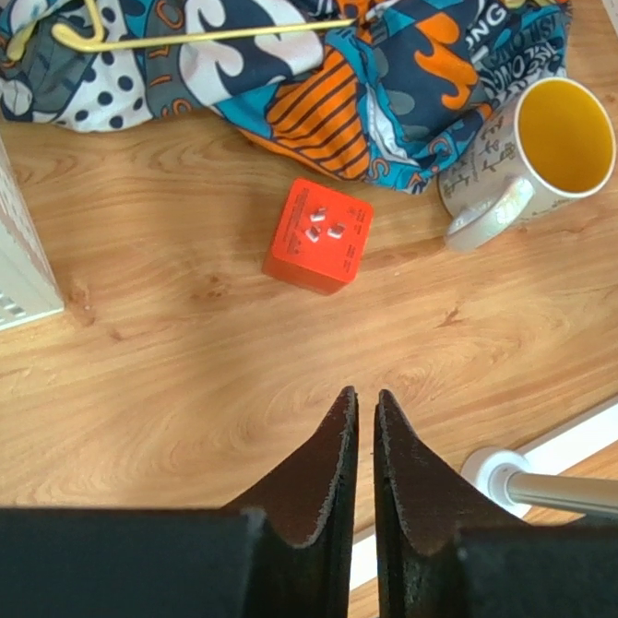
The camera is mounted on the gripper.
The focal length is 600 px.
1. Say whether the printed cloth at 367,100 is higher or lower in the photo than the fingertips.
higher
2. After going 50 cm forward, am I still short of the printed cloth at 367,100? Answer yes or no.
no
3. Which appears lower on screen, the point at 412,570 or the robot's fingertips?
the point at 412,570
